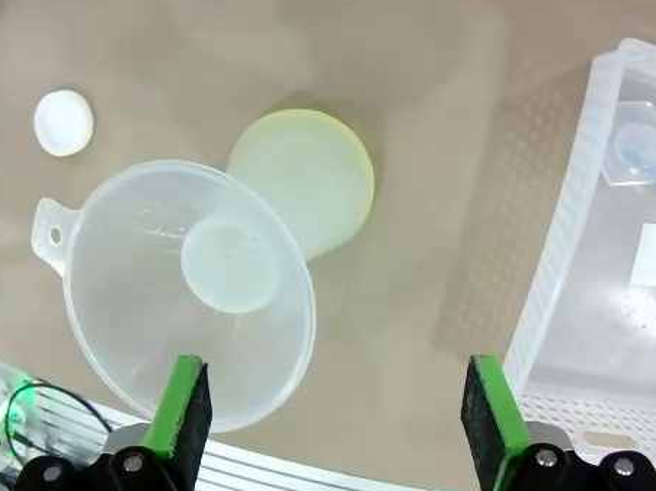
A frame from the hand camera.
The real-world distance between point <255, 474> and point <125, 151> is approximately 19.3 in.
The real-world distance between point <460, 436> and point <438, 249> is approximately 7.1 in.
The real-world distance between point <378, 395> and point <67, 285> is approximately 12.2 in.
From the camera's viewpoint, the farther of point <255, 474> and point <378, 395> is point <255, 474>.
